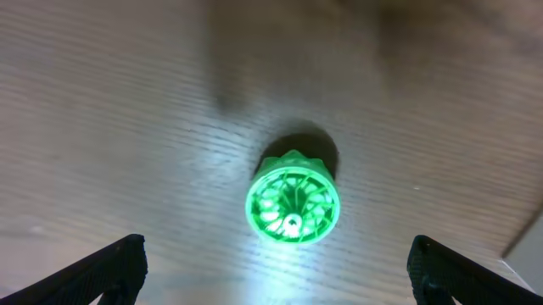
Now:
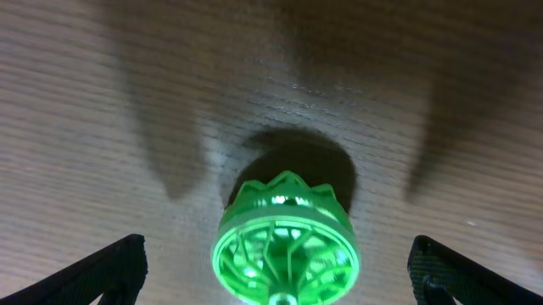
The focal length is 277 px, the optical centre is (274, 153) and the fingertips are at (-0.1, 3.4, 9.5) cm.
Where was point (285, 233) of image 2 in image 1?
[294, 182]
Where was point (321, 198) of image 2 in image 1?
[315, 162]
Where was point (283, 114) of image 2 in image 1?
[290, 111]
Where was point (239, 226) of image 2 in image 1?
[263, 177]
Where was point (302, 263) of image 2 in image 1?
[304, 200]
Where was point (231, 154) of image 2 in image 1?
[257, 139]
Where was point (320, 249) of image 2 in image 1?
[314, 191]
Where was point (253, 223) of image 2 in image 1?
[272, 173]
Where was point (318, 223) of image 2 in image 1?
[313, 171]
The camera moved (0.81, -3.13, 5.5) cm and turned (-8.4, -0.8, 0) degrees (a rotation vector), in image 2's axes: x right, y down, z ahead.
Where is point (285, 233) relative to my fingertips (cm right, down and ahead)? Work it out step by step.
Match in image 1: (294, 182)
Lens distortion: small
Corrected for the turn = (294, 182) rotated by (8.4, 0.8, 0) degrees = (298, 141)
Disparity in y = 141 − 233 = -92 px
Pixels from centre = 141 − 153 = -12 px
Depth = (focal length × move down − pixels from centre × move ahead) ÷ disparity = (277 × (-3.13) − (-12) × 5.5) ÷ (-92) = (-867.01 − (-66)) ÷ (-92) = -801.01 ÷ (-92) = 8.7 cm
Right of the camera = (x − centre x) × depth ÷ focal length = (285 − 274) × 8.7 ÷ 277 = 0.3 cm
Down from the camera = (y − centre y) × depth ÷ focal length = (233 − 153) × 8.7 ÷ 277 = 2.5 cm
Offset = (right, down, depth) − fingertips = (0.3, 2.5, 8.7) − (-0.1, 3.4, 9.5) = (0.4, -0.9, -0.8) cm
Is that point where the fingertips would close? maybe
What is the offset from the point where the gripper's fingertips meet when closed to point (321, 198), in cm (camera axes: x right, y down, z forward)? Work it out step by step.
Match in image 1: (315, 162)
Lens distortion: small
Corrected for the turn = (315, 162) rotated by (8.4, 0.8, 0) degrees = (319, 121)
Disparity in y = 121 − 198 = -77 px
Pixels from centre = 121 − 153 = -32 px
Depth = (focal length × move down − pixels from centre × move ahead) ÷ disparity = (277 × (-3.13) − (-32) × 5.5) ÷ (-77) = (-867.01 − (-176)) ÷ (-77) = -691.01 ÷ (-77) = 9.0 cm
Right of the camera = (x − centre x) × depth ÷ focal length = (321 − 274) × 9.0 ÷ 277 = 1.5 cm
Down from the camera = (y − centre y) × depth ÷ focal length = (198 − 153) × 9.0 ÷ 277 = 1.5 cm
Offset = (right, down, depth) − fingertips = (1.5, 1.5, 9.0) − (-0.1, 3.4, 9.5) = (1.6, -1.9, -0.5) cm
Is that point where the fingertips would close? no
